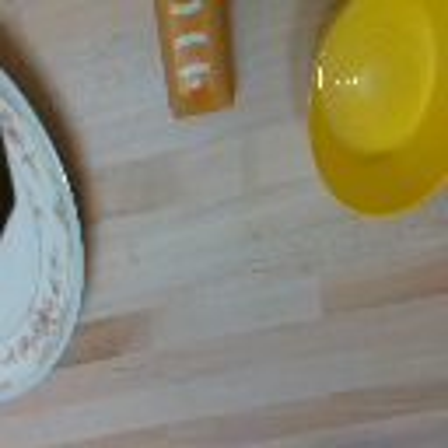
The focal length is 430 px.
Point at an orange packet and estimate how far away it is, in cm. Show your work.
Position in the image: (194, 57)
Opposite edges: (167, 59), (230, 52)
Apparent size = sqrt((230 - 167)**2 + (59 - 52)**2) = 63 px
Real size ~ 4.3 cm
Distance from the camera = focal length * real size / apparent size = 430 * 4.3 / 63 = 29.3 cm
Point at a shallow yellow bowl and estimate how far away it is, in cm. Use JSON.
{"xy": [383, 103], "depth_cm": 32.7}
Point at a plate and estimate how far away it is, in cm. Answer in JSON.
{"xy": [36, 264], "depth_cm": 37.1}
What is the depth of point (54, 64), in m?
0.320
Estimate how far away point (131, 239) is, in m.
0.361
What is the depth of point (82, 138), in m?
0.336
